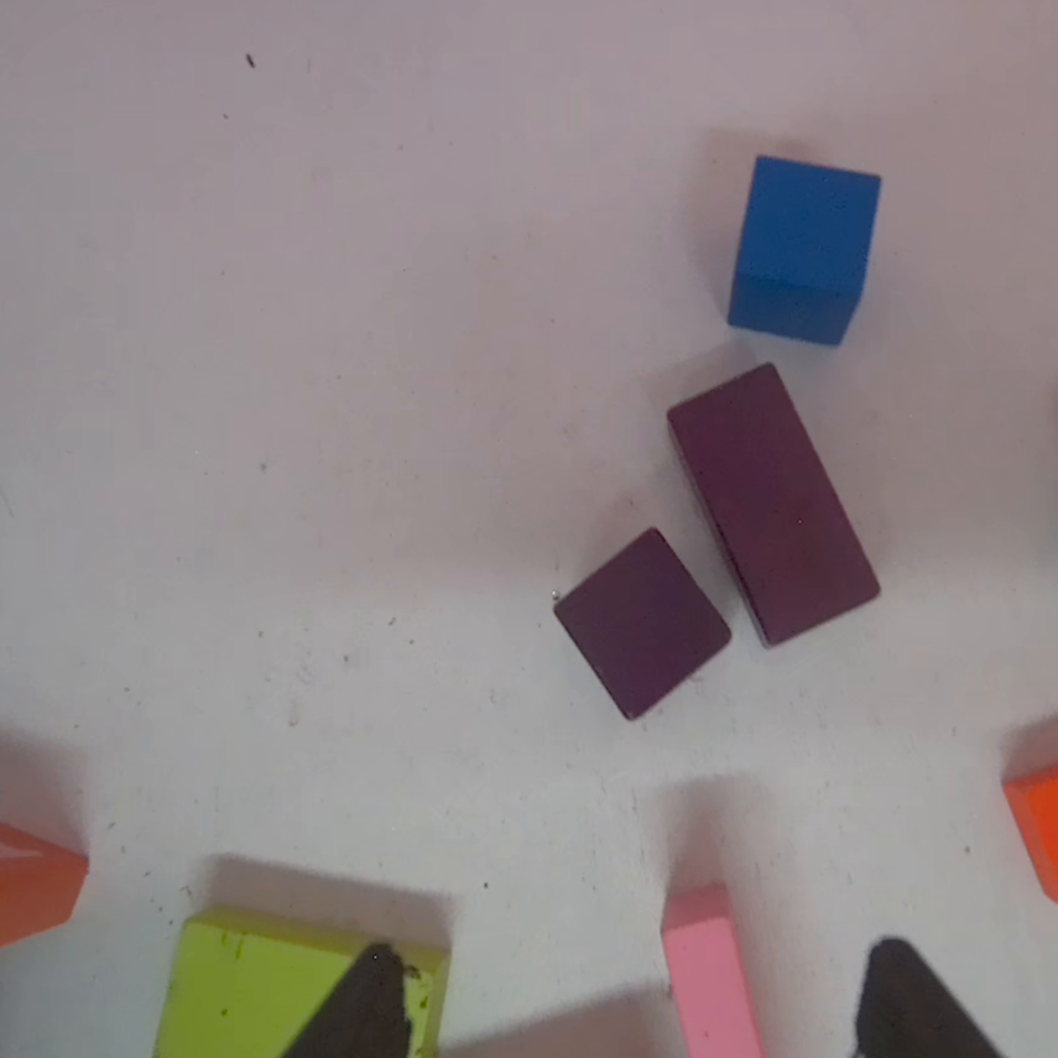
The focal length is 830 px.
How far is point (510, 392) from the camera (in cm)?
22.8
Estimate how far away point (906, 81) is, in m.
0.24
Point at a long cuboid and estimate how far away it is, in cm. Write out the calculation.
Pixel: (767, 501)
Edge pixels: (715, 387), (825, 622)
Size in the image = √((825 − 715)² + (622 − 387)²) = 259 px
Real size ≈ 6.0 cm
Depth = focal length × real size / size in the image = 830 × 6.0 / 259 = 19.2 cm
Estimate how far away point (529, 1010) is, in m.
0.20
